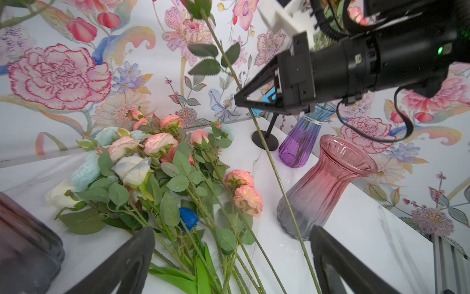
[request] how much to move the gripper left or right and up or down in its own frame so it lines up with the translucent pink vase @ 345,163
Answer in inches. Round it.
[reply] Right: 7in, down: 2in
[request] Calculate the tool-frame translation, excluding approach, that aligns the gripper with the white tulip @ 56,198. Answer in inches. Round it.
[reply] Left: 12in, down: 4in
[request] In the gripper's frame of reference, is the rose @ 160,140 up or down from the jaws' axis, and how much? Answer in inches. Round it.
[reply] Down: 3in
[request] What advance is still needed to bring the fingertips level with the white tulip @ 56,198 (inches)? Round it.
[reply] Roughly 6in
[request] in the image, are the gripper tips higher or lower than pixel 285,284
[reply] Higher
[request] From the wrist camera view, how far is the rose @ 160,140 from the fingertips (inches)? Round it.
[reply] Roughly 12in
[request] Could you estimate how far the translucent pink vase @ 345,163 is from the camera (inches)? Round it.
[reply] Roughly 10in
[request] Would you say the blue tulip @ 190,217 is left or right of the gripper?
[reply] Left
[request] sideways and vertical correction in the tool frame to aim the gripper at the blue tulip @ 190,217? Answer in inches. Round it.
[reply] Left: 3in, down: 7in
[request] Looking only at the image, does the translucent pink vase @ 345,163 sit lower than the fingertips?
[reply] No
